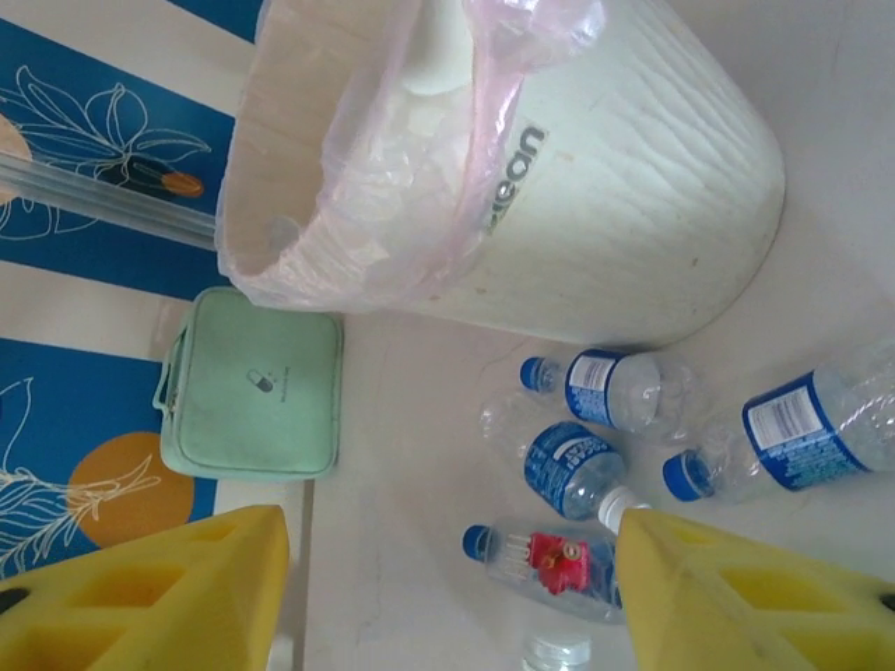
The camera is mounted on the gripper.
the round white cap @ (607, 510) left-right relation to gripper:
Right.
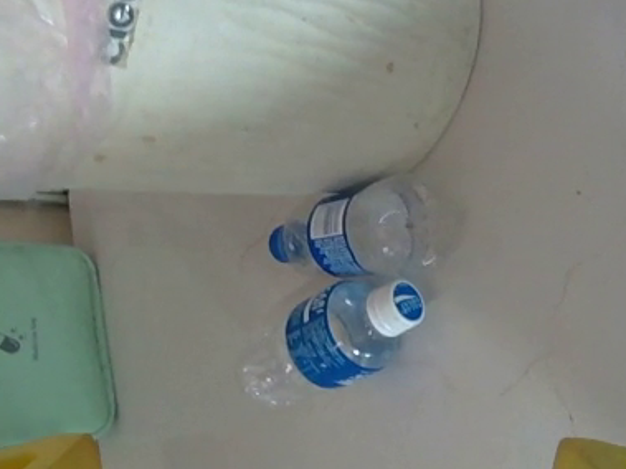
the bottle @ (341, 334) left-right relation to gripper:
Right.
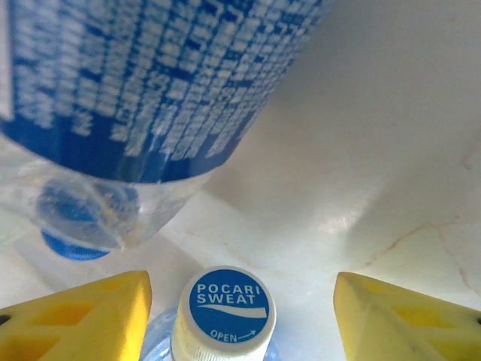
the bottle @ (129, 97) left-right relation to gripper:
Left.
